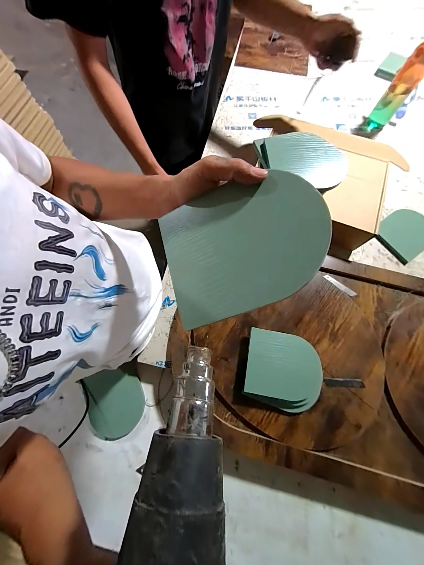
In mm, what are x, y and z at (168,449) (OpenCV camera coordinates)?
(-31, 117, 149)

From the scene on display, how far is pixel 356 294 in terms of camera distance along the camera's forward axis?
1.984ft

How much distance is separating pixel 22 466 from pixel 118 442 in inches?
12.41

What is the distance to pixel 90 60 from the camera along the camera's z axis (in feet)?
1.53

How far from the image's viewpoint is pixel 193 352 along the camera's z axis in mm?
198

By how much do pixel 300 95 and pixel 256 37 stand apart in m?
0.43

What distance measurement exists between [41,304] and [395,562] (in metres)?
0.87

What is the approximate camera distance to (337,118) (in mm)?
854

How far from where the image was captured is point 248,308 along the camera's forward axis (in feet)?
0.67

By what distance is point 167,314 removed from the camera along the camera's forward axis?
0.60 meters

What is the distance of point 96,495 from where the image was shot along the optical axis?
49.3 centimetres

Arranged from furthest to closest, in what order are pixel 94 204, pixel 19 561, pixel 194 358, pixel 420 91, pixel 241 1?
pixel 420 91 > pixel 241 1 > pixel 19 561 > pixel 94 204 > pixel 194 358

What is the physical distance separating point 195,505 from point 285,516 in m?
0.60

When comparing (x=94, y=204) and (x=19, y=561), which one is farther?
(x=19, y=561)

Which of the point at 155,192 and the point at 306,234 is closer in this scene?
the point at 306,234

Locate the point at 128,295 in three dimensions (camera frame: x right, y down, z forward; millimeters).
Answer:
(-141, 22, 358)

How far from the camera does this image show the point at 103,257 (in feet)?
0.97

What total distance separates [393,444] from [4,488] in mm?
741

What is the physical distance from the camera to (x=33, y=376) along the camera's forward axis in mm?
198

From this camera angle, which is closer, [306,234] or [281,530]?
[306,234]

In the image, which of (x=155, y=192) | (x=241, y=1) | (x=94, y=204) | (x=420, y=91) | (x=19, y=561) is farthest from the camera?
(x=420, y=91)

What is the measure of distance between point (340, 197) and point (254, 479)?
2.624 feet

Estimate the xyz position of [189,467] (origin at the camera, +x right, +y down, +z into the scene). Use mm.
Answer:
(-15, 126, 143)
